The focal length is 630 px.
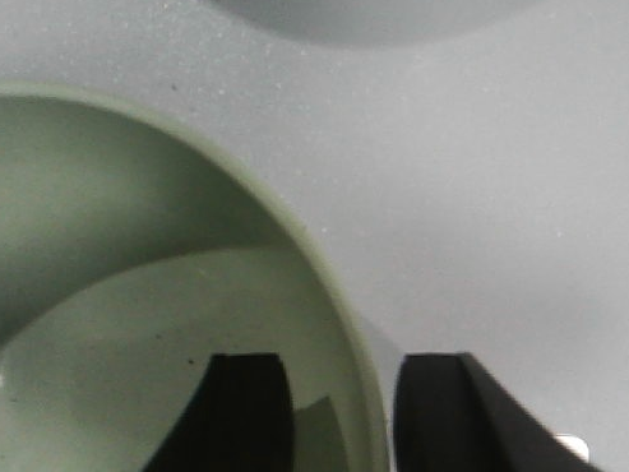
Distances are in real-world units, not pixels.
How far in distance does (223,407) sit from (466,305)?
8.8 centimetres

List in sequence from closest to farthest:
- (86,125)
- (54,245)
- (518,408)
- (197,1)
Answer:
(518,408) → (86,125) → (54,245) → (197,1)

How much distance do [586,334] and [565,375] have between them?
12mm

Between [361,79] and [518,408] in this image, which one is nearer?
[518,408]

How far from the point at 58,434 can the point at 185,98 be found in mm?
95

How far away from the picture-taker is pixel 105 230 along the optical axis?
6.09 inches

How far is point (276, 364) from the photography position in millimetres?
107

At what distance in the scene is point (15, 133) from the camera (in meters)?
0.13

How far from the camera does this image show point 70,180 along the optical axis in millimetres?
142

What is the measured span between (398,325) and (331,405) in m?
0.03

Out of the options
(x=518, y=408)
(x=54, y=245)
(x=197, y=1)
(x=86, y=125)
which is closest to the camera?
(x=518, y=408)

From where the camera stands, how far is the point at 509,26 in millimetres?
167

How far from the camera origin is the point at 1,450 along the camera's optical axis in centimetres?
16.5

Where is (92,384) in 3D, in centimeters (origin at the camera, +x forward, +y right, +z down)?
(16.6, -5.8, 3.9)

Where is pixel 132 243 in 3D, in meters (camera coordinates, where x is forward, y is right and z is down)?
(0.159, -0.046, 0.002)

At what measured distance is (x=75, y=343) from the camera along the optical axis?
0.17 metres

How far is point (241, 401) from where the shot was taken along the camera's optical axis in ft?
0.32

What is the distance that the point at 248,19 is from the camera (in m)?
0.17

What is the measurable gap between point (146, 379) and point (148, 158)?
0.06m

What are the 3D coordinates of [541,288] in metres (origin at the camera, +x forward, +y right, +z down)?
(0.163, 0.059, 0.014)

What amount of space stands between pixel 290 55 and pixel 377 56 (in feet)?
0.08

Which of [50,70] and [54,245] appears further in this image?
[50,70]
